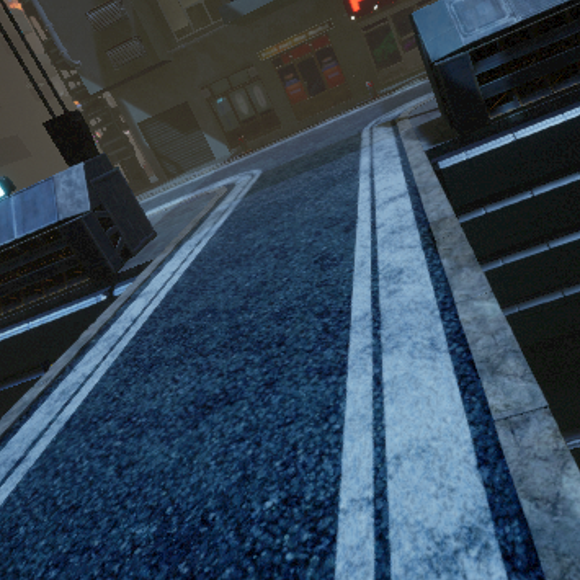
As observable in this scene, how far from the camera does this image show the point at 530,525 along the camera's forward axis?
6.84 feet

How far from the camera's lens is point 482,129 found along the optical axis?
7766 millimetres

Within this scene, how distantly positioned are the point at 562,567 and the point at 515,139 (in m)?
6.80

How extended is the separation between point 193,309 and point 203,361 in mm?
1475

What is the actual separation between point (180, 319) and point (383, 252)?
8.06 ft

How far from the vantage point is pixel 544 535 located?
202 cm

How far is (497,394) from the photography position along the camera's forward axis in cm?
276

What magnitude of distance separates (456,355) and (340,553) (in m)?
1.41

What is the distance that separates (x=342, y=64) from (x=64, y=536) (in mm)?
18481

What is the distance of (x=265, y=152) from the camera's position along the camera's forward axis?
1667cm

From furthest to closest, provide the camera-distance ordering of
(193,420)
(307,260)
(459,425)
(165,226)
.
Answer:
(165,226) > (307,260) > (193,420) > (459,425)

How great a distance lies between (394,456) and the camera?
2.77 m

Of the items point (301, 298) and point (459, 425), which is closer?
point (459, 425)

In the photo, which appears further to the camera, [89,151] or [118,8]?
[118,8]

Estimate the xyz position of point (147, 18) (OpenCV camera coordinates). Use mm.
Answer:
(-5023, -9756, 18376)

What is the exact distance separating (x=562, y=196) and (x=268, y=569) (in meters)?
7.21

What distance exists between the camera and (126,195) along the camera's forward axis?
36.1ft

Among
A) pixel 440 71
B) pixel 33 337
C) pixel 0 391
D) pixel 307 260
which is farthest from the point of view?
pixel 0 391

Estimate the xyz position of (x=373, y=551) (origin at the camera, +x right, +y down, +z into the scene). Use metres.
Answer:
(0.37, 1.12, 2.36)

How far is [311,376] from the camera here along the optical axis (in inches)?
150

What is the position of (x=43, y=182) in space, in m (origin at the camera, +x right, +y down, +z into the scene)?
(-4.48, -2.03, 9.92)

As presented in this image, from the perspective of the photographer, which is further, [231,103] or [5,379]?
[231,103]

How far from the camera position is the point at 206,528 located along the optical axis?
2990 mm
